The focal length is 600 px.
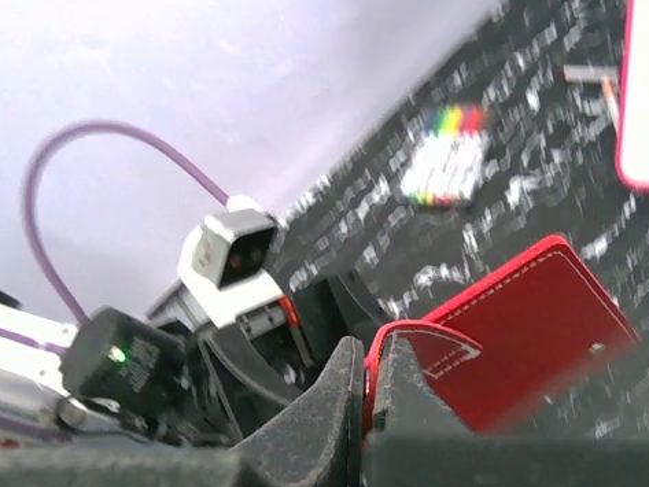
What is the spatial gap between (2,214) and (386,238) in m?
0.436

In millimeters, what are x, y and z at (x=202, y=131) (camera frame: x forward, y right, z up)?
(786, -150, 140)

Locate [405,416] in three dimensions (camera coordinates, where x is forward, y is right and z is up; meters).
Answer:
(0.088, 0.012, -0.026)

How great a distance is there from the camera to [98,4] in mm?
661

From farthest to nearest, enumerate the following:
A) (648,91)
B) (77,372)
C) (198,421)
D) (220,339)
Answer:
(648,91) → (198,421) → (77,372) → (220,339)

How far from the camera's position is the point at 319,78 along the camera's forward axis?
32.72 inches

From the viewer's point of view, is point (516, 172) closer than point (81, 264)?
Yes

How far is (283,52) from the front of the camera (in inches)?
30.96

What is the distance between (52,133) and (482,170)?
1.606ft

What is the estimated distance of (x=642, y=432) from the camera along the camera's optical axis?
481mm

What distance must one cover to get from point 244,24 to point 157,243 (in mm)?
305

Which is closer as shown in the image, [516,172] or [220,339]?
[220,339]

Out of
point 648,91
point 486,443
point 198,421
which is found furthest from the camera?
point 648,91

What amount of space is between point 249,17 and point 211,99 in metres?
0.108

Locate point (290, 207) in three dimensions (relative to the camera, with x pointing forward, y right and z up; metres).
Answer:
(0.868, -0.045, 0.050)

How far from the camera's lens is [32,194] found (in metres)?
0.722

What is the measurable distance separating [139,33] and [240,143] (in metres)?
0.184

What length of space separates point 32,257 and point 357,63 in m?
0.485

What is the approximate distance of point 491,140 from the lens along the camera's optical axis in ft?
2.431

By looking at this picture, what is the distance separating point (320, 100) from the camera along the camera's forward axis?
85.1cm

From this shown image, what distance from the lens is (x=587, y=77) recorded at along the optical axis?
713 millimetres

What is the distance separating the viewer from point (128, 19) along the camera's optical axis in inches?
26.82

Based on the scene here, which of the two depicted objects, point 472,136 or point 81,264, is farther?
point 81,264
